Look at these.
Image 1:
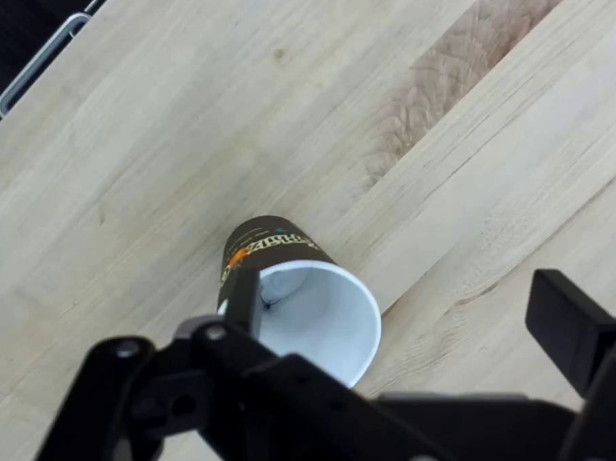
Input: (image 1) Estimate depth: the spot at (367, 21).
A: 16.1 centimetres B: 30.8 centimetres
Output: B: 30.8 centimetres
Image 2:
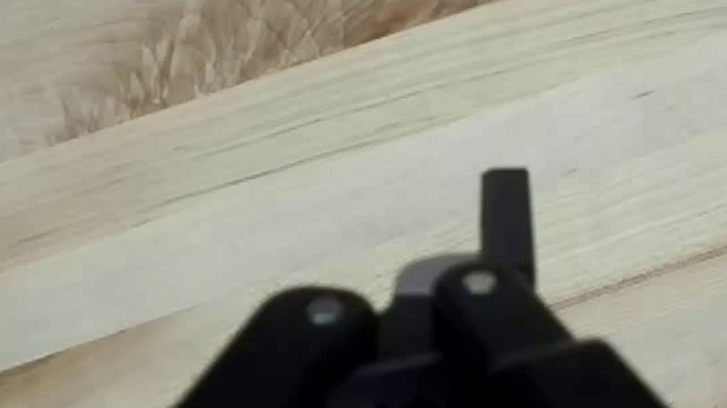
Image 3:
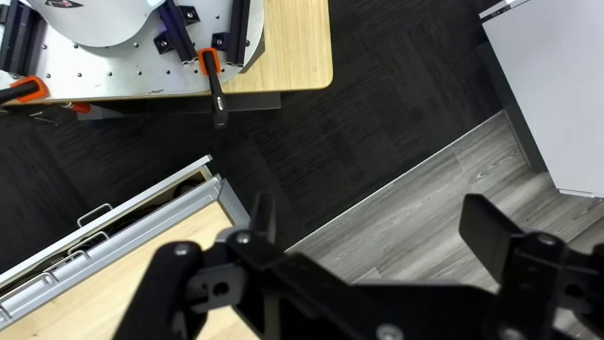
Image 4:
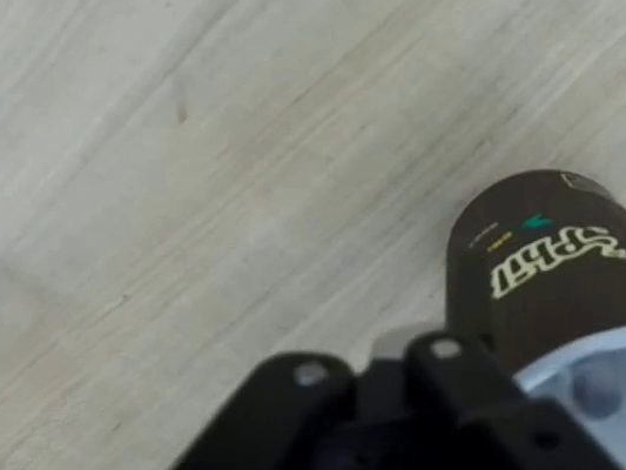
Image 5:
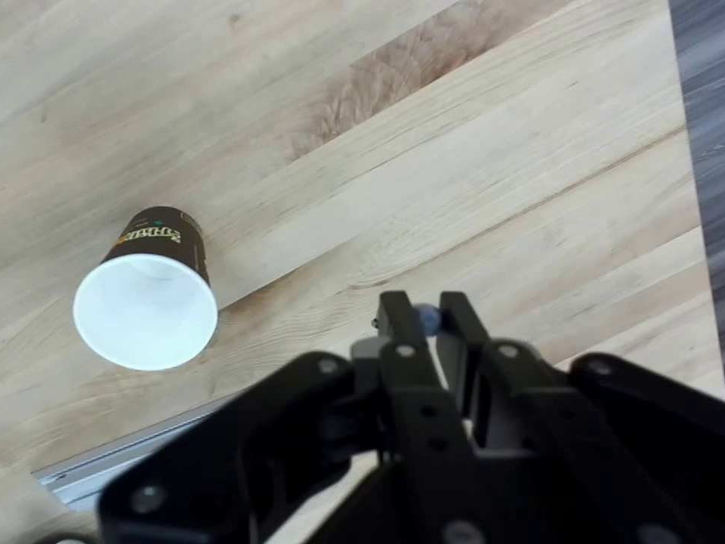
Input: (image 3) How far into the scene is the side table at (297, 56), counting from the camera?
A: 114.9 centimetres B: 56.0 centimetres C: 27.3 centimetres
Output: B: 56.0 centimetres
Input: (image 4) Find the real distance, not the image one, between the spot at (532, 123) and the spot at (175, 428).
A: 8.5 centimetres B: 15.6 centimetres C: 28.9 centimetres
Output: B: 15.6 centimetres
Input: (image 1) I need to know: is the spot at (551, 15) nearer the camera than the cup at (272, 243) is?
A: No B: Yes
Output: A: No
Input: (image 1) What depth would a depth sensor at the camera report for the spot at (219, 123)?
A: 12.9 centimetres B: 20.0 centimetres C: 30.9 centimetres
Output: C: 30.9 centimetres
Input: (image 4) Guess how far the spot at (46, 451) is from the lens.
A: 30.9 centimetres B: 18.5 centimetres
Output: A: 30.9 centimetres
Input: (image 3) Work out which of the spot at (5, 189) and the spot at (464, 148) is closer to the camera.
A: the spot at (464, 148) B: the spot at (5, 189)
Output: B: the spot at (5, 189)
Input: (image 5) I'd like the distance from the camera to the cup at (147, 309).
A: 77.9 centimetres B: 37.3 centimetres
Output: B: 37.3 centimetres
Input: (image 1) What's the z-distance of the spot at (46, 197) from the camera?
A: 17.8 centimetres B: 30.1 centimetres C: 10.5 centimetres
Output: B: 30.1 centimetres
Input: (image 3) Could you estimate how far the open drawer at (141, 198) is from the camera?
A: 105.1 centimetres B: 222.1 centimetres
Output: A: 105.1 centimetres
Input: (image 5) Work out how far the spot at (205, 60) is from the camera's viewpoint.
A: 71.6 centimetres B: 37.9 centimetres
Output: B: 37.9 centimetres
